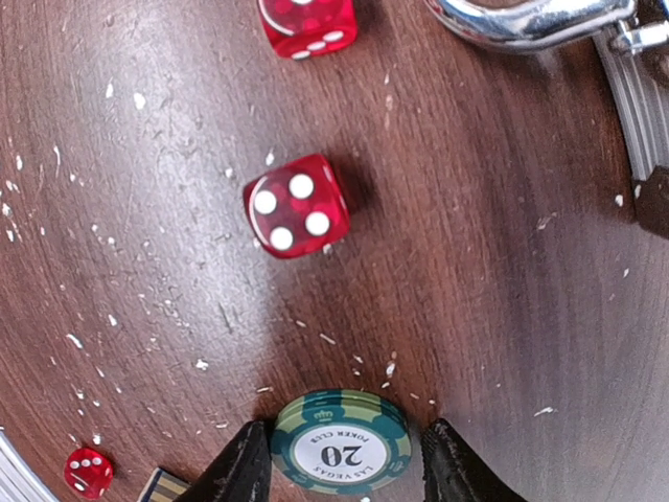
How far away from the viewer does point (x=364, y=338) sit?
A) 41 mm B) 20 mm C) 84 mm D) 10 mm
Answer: C
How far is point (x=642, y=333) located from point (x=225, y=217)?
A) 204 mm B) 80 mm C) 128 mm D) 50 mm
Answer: C
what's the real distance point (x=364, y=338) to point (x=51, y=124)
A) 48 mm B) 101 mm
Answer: B
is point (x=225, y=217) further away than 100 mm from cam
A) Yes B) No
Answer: B
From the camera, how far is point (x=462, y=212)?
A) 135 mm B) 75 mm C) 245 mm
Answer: B
